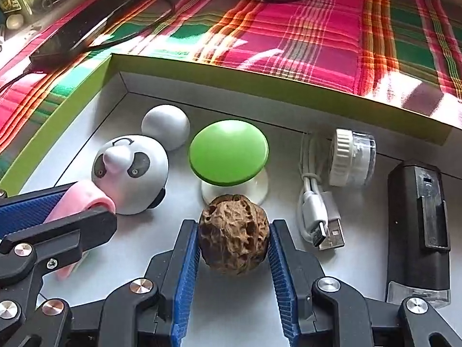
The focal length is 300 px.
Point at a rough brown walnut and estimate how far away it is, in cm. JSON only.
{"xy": [233, 230], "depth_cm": 10.4}
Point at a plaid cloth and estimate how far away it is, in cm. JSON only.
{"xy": [375, 39], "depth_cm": 22.1}
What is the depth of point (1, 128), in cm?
20.9
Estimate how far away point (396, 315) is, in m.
0.065
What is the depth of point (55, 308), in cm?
6.3
